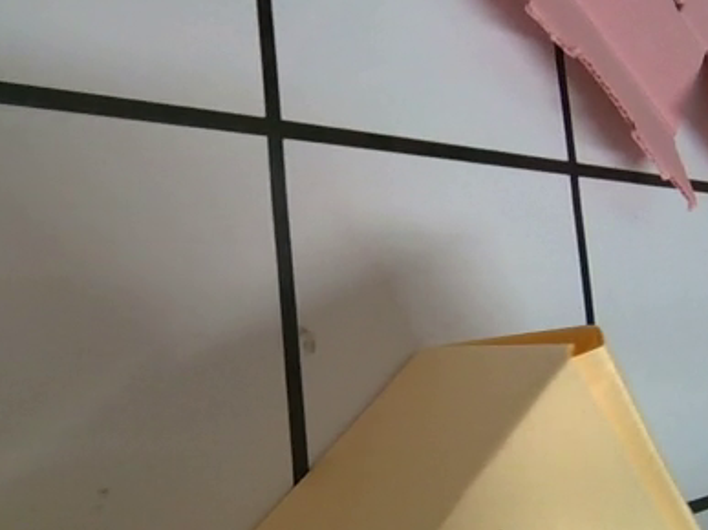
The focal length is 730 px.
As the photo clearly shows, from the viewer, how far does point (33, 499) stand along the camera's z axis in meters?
0.109

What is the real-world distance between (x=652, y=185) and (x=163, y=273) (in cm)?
16.9

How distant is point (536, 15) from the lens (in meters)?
0.185

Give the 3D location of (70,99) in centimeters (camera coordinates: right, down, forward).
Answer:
(-5.0, -2.9, 12.4)

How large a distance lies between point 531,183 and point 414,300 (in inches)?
2.18

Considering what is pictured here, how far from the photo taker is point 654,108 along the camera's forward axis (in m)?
0.242

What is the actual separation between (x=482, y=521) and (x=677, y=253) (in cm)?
15.7

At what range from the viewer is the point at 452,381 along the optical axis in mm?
146

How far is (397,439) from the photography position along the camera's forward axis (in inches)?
5.39

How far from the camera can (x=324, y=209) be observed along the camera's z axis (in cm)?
15.6

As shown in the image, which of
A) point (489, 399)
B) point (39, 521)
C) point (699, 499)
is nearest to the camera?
point (39, 521)

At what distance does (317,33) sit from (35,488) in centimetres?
11.0

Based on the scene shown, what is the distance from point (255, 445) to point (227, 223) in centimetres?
4.3

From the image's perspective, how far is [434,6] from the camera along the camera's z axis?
0.615 ft

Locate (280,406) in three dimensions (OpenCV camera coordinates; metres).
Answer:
(-0.014, 0.028, 0.141)

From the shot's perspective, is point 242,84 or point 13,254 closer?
point 13,254

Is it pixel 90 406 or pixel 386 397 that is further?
pixel 386 397

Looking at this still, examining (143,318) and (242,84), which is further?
(242,84)

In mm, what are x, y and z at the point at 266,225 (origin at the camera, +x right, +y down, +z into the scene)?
(-18, -8, 145)

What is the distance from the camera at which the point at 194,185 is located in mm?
137

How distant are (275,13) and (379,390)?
0.083 meters

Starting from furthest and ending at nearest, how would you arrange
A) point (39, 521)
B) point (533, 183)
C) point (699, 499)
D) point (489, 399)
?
point (699, 499) > point (533, 183) > point (489, 399) > point (39, 521)

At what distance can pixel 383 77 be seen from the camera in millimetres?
173
